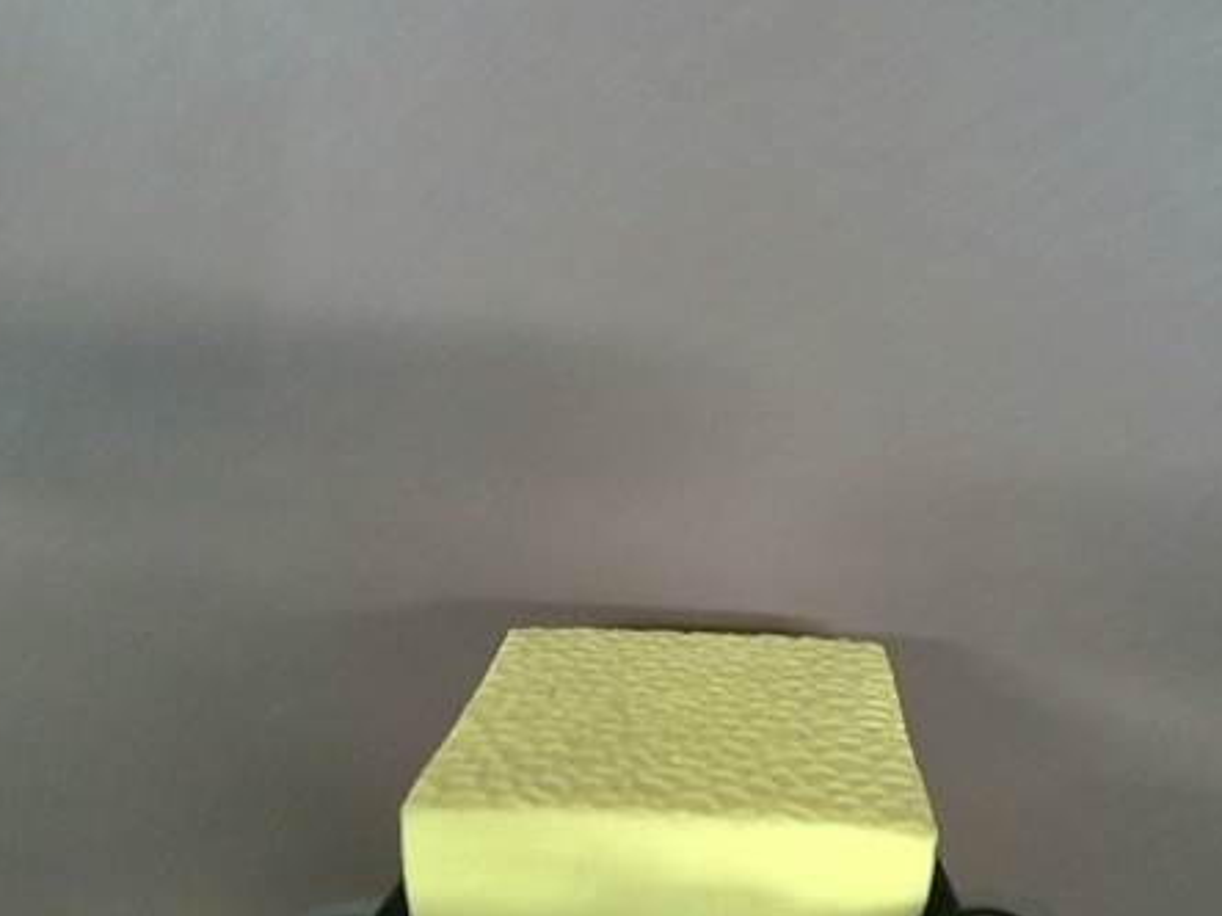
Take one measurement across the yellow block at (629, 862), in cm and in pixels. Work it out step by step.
Physical span ≈ 5.7 cm
Opposite edges: (404, 862), (933, 862)
Span in pixels = 933 - 404 = 529 px
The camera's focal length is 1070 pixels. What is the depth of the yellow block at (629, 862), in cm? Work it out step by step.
Distance = focal length · physical span / span in pixels = 1070 · 5.7 / 529 = 11.5 cm
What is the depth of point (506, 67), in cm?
18.0
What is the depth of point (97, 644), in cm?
20.0
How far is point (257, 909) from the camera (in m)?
0.207
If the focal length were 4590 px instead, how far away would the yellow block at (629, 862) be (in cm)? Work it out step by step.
Distance = focal length · physical span / span in pixels = 4590 · 5.7 / 529 = 49.5 cm
